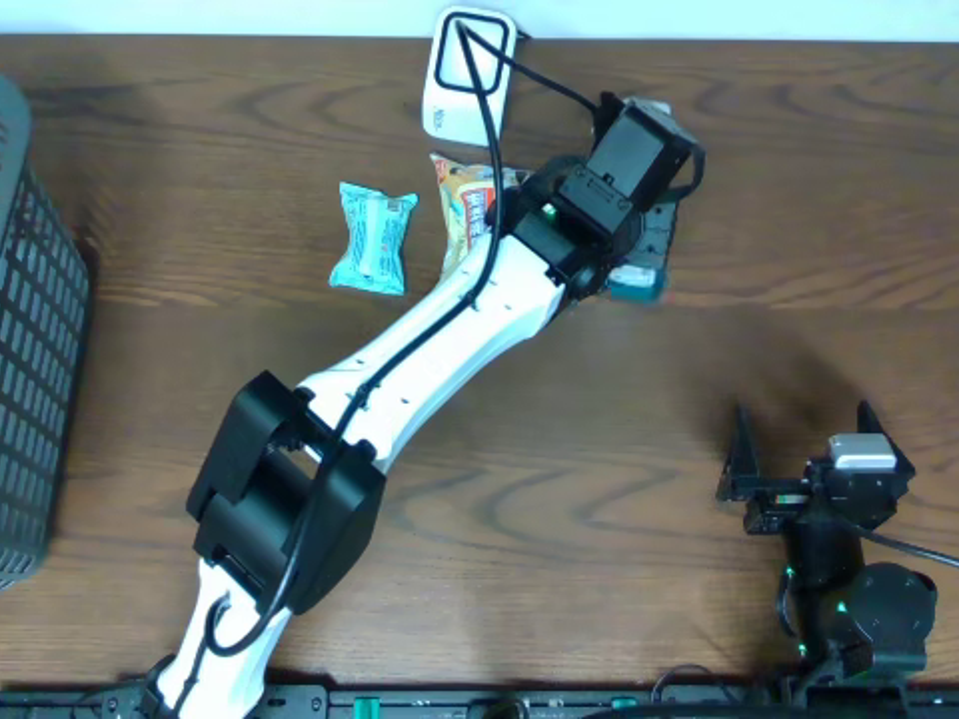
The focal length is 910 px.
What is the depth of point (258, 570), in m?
0.498
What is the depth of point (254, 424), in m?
0.464
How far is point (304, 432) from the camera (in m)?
0.494
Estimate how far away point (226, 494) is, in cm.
49.2
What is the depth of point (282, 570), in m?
0.491
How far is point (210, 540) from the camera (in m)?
0.517
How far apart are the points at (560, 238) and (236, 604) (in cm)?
29.2
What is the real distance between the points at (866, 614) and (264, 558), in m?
0.387
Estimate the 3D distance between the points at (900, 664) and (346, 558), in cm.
36.2
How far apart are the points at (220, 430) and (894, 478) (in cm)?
52.1
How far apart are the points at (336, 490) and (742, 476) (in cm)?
38.1
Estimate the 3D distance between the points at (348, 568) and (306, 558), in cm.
5.8
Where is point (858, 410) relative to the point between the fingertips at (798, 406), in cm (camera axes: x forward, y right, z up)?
-0.6, 4.8, -0.3
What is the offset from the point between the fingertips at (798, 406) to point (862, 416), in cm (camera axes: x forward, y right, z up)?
-1.4, 4.7, -0.7
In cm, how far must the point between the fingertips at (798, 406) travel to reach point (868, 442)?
6.2
